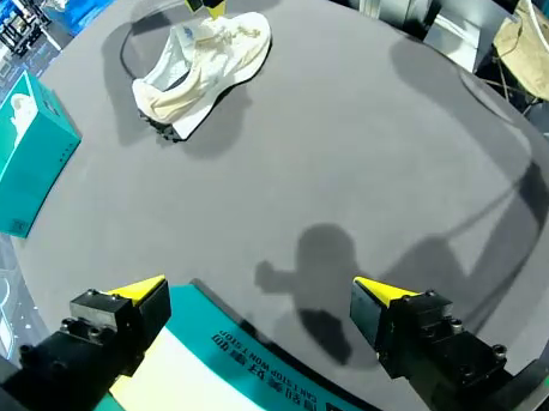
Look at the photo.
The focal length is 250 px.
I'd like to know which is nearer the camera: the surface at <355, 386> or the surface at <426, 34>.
The surface at <355, 386>

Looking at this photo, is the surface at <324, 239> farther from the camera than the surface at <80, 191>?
No

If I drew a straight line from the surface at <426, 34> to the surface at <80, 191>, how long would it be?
1.176 m

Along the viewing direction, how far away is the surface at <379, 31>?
0.397 m

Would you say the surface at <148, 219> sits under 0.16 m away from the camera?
No

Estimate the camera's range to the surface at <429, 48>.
0.376 m

